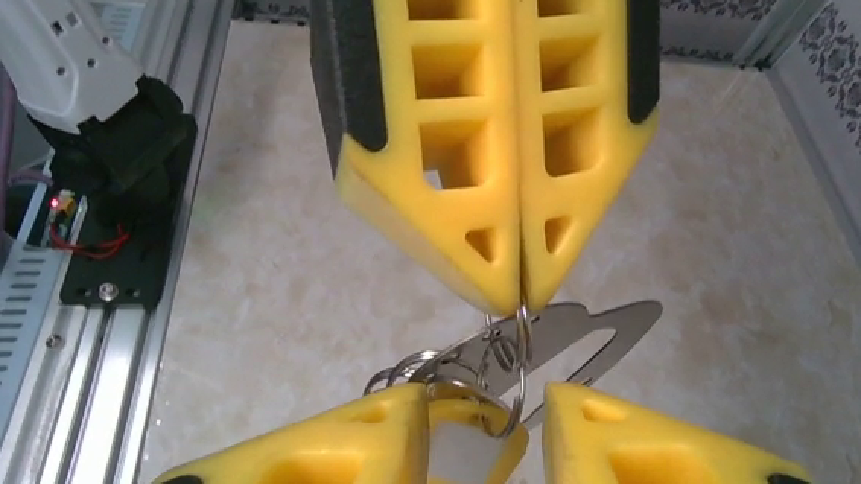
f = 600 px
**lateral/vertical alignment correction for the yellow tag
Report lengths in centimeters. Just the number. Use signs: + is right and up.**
-0.3, -2.7

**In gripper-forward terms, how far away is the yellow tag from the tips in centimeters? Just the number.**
1.3

